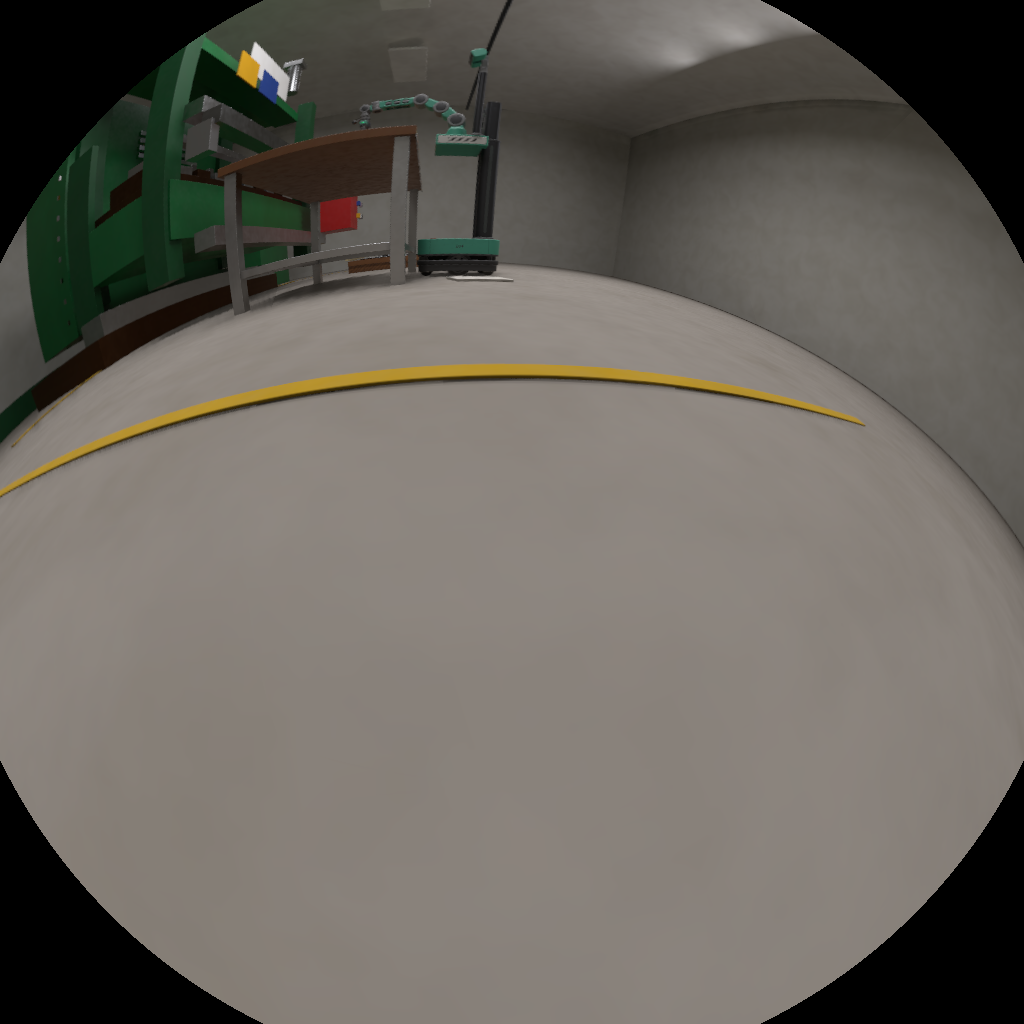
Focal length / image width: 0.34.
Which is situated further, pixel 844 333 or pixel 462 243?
pixel 844 333

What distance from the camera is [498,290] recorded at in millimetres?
1094

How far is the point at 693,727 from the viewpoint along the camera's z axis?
107 mm

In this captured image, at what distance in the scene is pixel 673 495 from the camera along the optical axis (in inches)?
8.65

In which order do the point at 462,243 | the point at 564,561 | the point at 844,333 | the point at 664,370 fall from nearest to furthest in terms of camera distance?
the point at 564,561 → the point at 664,370 → the point at 462,243 → the point at 844,333

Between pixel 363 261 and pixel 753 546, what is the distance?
487.9 cm

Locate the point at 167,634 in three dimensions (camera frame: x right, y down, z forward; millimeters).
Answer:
(-178, 63, 105)

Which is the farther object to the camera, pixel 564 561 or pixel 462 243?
pixel 462 243

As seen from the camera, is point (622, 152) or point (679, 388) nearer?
point (679, 388)

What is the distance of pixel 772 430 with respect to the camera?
350mm

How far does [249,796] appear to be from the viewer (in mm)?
68

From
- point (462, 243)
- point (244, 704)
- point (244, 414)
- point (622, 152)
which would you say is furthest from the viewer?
point (622, 152)

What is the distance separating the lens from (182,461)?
0.21m

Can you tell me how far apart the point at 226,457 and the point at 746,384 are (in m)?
0.76

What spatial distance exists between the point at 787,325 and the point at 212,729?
6234 millimetres

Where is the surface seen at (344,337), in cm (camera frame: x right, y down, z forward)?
(-29.1, -30.3, 49.4)

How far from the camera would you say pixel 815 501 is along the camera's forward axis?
0.24 m

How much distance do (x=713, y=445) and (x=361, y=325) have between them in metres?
0.65

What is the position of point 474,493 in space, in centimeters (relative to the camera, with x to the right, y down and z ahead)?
(-2.2, -1.1, 20.4)

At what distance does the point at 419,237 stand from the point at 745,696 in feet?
31.41

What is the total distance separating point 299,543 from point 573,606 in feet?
0.48

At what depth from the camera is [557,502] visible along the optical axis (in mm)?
204

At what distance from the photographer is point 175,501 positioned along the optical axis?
0.570ft
